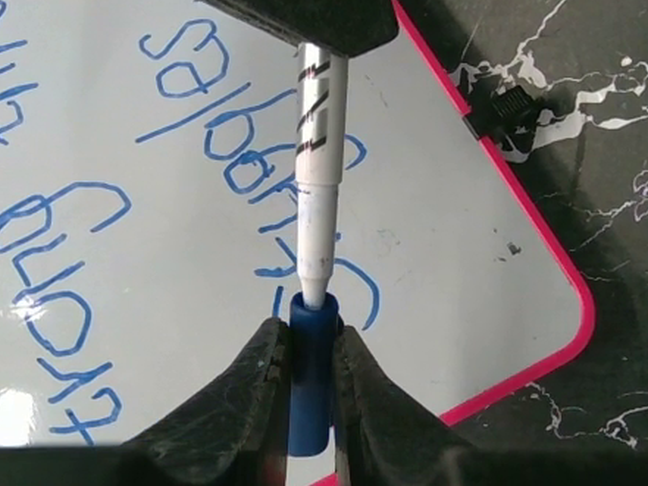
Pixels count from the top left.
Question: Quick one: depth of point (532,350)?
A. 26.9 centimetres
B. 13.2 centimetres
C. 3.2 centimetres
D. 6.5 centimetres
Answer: A

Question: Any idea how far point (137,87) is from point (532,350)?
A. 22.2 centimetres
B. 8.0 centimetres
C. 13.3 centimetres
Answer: A

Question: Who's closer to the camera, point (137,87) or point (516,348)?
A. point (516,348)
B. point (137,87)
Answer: A

